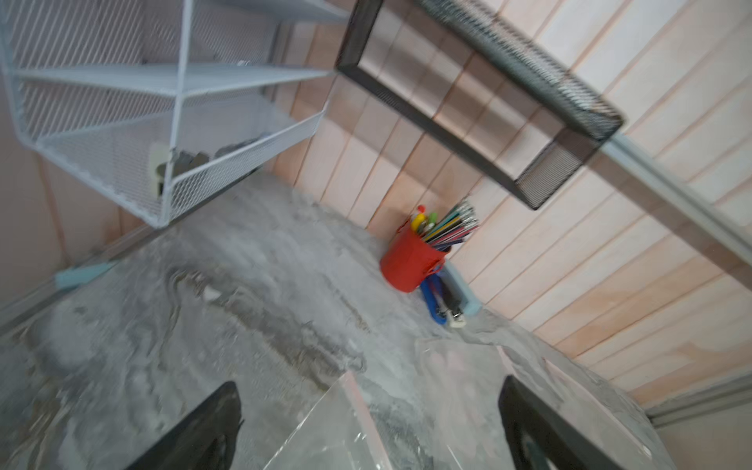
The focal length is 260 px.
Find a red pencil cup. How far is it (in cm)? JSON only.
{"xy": [411, 260], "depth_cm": 45.1}
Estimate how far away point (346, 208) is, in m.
0.584
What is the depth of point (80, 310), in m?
0.254
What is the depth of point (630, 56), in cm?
37.6
